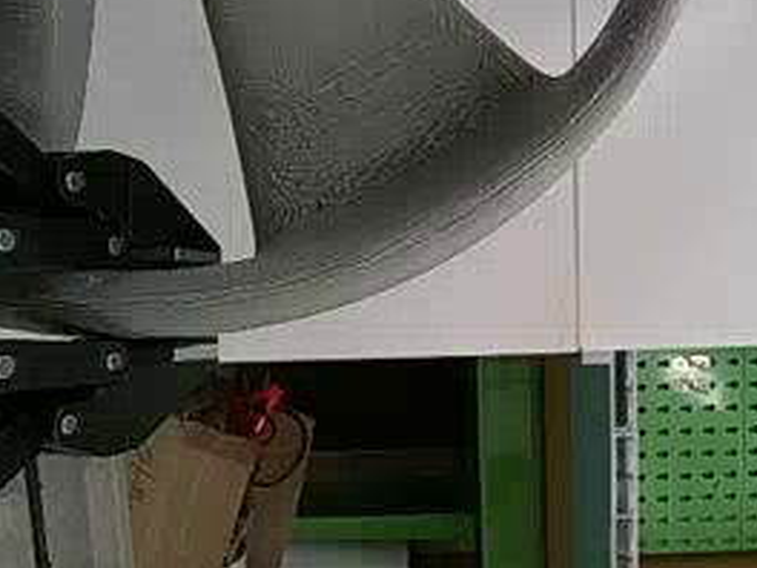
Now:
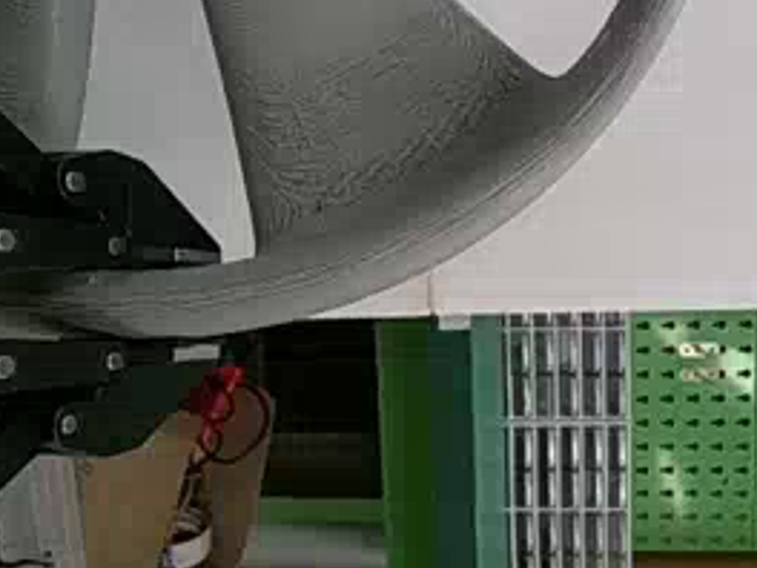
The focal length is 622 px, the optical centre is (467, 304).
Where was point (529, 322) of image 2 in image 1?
hidden
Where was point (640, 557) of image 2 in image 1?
[646, 560]
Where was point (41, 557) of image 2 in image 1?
out of view
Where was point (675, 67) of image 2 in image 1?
out of view
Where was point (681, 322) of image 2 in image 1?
hidden
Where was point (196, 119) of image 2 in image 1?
hidden
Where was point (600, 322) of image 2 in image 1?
hidden
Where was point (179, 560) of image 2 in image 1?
out of view
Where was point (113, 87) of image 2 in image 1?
hidden
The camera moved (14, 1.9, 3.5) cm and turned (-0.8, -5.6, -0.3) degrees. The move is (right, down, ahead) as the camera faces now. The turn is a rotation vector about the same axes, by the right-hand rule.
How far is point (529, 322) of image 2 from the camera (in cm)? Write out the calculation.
Match in image 1: hidden, so can't triangulate
Depth ≈ 108.7 cm
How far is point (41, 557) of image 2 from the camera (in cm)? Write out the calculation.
Match in image 1: out of view, so can't triangulate
Depth ≈ 73.9 cm
